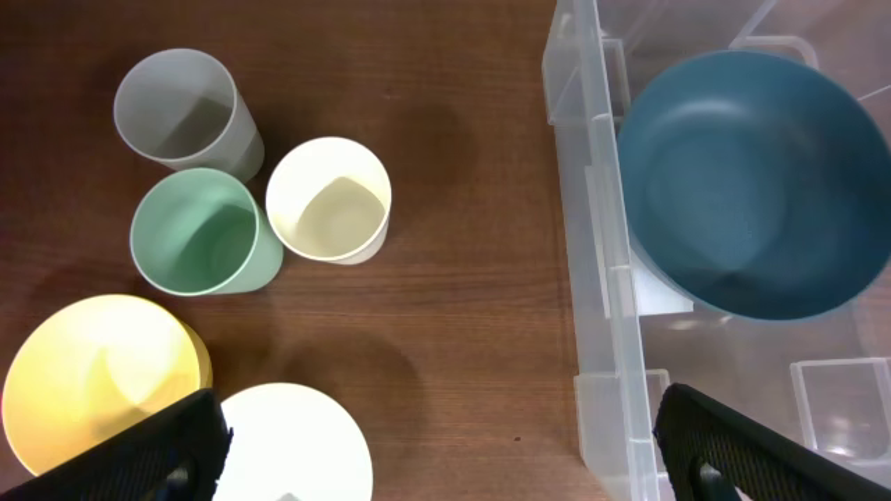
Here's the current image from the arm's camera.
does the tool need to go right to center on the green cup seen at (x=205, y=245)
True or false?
False
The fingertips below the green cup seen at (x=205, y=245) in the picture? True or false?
True.
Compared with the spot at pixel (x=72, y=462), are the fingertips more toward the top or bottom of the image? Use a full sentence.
The fingertips are closer to the top edge than the spot at pixel (x=72, y=462).
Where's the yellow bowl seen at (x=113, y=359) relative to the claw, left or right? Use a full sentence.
To line up with the yellow bowl seen at (x=113, y=359), the gripper must shift left.
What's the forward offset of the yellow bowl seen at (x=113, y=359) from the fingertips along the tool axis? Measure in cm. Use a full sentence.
Along the gripper's pointing direction, the yellow bowl seen at (x=113, y=359) lies ahead of the fingertips by 18.8 centimeters.
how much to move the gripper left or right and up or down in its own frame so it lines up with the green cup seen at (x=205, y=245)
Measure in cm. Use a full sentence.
Aligning the claw with the green cup seen at (x=205, y=245) in the gripper frame takes 18.0 centimeters to the left and 7.0 centimeters down.
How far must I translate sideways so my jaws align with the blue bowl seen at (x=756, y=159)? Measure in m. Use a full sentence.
Taken left-right from the claw, the blue bowl seen at (x=756, y=159) is located 0.262 meters to the right.
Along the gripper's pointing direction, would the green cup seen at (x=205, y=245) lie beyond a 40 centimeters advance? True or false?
False
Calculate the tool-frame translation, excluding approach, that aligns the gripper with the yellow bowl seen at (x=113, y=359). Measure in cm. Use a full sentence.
The sideways and vertical offset from the gripper's axis to the yellow bowl seen at (x=113, y=359) is 24.4 centimeters to the left and 14.2 centimeters down.
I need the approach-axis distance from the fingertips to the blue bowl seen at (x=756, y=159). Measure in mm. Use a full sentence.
Moving straight along its axis, the tool tip reaches the level of the blue bowl seen at (x=756, y=159) after 305 millimeters.
